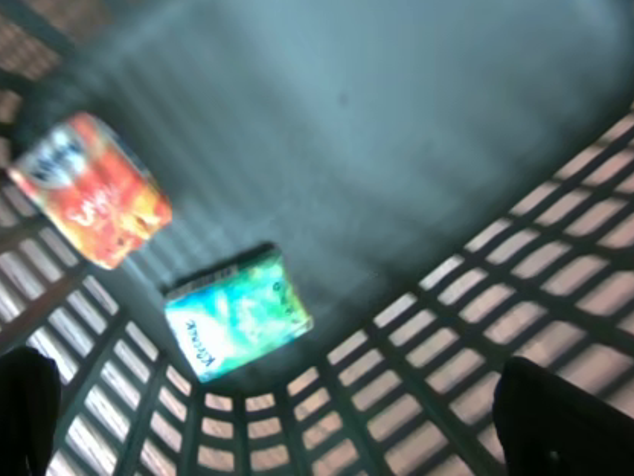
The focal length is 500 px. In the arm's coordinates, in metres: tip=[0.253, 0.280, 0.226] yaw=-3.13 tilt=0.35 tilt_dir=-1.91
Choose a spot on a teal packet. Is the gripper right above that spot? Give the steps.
Teal packet: at (236, 315)
Going straight down, the gripper lands at: (226, 213)
Error right in the picture ≈ 0.005 m
Error up in the picture ≈ -0.055 m
Picture right, in the arm's axes = (cos(yaw), sin(yaw)) = (cos(-3.13), sin(-3.13)) = (-1.000, -0.012)
Picture up, in the arm's axes = (-sin(yaw), cos(yaw)) = (0.012, -1.000)
Move = error right × picture right + error up × picture up = 0.005 × (-1.000, -0.012) + (-0.055) × (0.012, -1.000) = (-0.006, 0.055) m
New position = tip + move = (0.253, 0.280) + (-0.006, 0.055) = (0.247, 0.335) m
Distance to move = √((-0.006)² + 0.055²) = 0.055 m
Lined up (within 0.02 m)? 0.055 ≥ 0.02, so no
